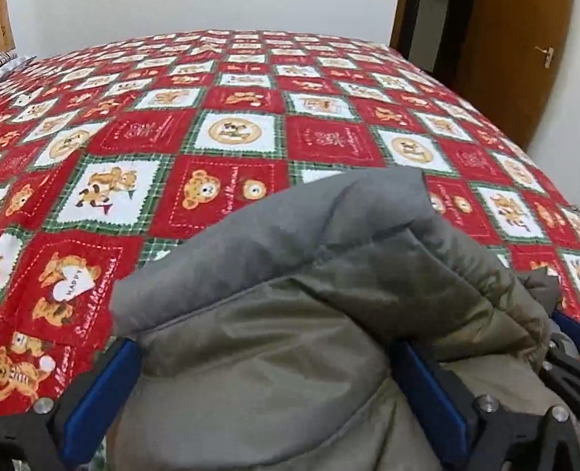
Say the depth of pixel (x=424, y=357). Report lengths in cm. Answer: Roughly 8.9 centimetres.
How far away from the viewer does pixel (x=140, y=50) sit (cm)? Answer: Approximately 65.7 centimetres.
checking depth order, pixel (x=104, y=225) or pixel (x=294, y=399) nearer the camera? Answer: That would be pixel (x=294, y=399).
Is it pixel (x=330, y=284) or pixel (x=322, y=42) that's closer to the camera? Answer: It looks like pixel (x=330, y=284) is nearer.
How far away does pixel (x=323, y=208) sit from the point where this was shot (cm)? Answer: Close to 9.6 centimetres.
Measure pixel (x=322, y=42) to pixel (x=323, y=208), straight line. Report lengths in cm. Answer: Approximately 93.5 centimetres.
